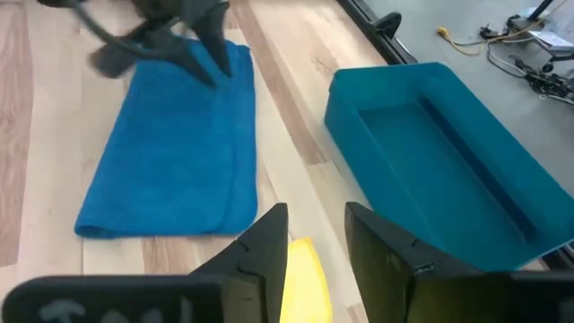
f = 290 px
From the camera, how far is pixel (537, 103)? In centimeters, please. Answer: 220.4 cm.
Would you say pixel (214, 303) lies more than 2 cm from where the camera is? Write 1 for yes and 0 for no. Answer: 1
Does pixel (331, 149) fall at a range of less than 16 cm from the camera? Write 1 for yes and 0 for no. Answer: 0
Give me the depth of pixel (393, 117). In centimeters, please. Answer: 41.3 cm.
